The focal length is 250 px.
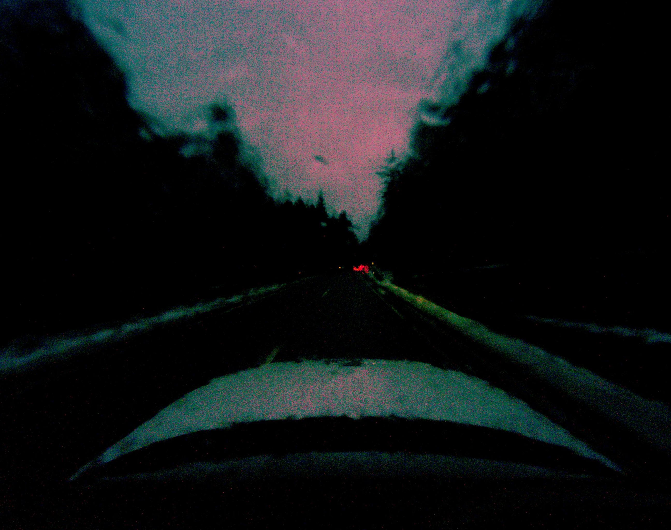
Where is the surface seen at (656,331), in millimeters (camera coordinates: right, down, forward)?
(3293, 699, 2612)

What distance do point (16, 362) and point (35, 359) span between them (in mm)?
224

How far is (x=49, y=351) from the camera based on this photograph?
539 cm

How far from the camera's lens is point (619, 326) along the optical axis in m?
2.95

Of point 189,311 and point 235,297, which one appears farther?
point 235,297

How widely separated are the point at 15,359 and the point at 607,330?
9878 millimetres

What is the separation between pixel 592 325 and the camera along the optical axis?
3159mm

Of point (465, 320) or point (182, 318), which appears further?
point (182, 318)

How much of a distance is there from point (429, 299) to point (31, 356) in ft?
34.0

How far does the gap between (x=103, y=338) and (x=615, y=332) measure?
9625mm

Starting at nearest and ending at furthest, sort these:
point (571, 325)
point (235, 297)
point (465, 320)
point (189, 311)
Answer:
point (571, 325) → point (465, 320) → point (189, 311) → point (235, 297)

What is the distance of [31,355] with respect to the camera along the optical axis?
519cm

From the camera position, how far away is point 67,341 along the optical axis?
617 cm

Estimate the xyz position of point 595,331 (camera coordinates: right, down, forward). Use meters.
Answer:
(3.14, 0.82, 3.09)

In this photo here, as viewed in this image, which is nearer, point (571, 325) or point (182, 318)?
point (571, 325)

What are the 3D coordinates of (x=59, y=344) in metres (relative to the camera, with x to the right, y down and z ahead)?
(-6.46, 1.83, 5.77)

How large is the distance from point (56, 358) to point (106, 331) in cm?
281

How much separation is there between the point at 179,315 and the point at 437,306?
8.94 metres

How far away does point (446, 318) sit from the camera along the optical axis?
6444 mm

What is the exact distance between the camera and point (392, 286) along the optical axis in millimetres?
15757

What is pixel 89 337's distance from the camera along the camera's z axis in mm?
6645

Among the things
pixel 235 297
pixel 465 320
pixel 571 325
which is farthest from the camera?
pixel 235 297

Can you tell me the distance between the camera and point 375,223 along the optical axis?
6512 cm
